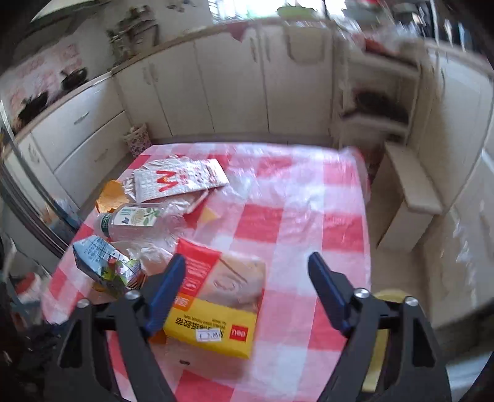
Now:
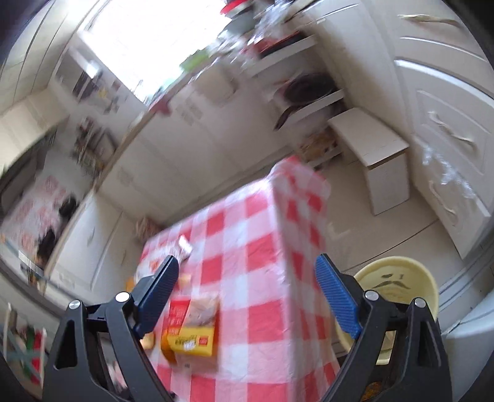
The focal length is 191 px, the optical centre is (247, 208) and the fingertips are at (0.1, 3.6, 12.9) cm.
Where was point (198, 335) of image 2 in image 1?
[228, 322]
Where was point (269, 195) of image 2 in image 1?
[356, 175]
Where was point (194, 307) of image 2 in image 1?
[225, 270]
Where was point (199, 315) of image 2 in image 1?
[234, 287]
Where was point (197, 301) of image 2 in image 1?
[232, 261]
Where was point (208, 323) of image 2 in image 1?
[249, 305]
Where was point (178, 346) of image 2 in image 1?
[183, 331]
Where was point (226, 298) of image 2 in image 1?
[282, 274]
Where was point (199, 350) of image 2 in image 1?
[226, 346]
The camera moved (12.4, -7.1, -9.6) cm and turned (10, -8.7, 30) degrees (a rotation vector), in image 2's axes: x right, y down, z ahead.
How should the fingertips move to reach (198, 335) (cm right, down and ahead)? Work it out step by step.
Match in image 1: (228, 322)
Lens distortion: too large to triangulate
Estimated depth ≈ 22.1 cm
Right of the camera ≈ -7.0 cm
Down from the camera ≈ 18.1 cm
Offset = (right, down, depth) − fingertips = (-7.0, 18.1, 22.1) − (0.1, 3.6, 12.9) = (-7.1, 14.5, 9.2) cm
Between the fingers? no
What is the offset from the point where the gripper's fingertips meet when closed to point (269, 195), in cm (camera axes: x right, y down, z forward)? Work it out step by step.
Match in image 1: (356, 175)
Lens distortion: too large to triangulate
Estimated depth ≈ 33.7 cm
Right of the camera ≈ 4.0 cm
Down from the camera ≈ -2.2 cm
Offset = (right, down, depth) − fingertips = (4.0, -2.2, 33.7) − (0.1, 3.6, 12.9) = (3.9, -5.8, 20.8) cm
Between the fingers? no
